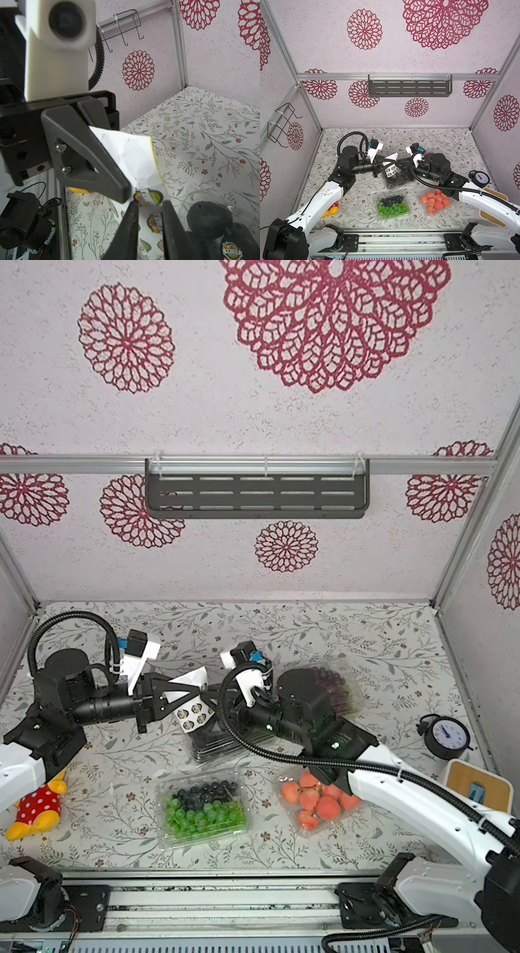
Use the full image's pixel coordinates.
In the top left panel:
The sticker sheet at <135, 155>, left or right of the fingertips, and how much?
=> The lateral move that lines the hand up with the sticker sheet at <135, 155> is 0.9cm to the left.
The sticker sheet at <135, 155>: does the gripper go up or down in its camera picture to point straight at it?
=> To face the sticker sheet at <135, 155> head-on, the arm should shift in its camera frame up.
What distance separates the sticker sheet at <135, 155> from the camera?
=> The sticker sheet at <135, 155> is at a depth of 7.7cm.
